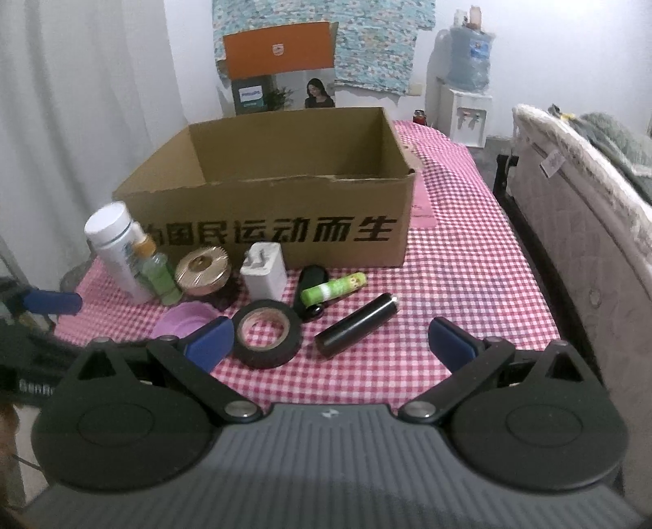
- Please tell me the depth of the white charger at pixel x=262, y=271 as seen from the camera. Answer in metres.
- 0.275 m
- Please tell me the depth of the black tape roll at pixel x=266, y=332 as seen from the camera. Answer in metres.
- 0.278 m
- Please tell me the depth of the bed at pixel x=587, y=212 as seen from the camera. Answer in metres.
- 0.440 m
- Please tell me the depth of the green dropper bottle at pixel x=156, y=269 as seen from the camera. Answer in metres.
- 0.278 m
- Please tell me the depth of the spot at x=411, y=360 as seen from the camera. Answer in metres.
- 0.243 m
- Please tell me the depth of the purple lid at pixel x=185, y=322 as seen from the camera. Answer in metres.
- 0.280 m
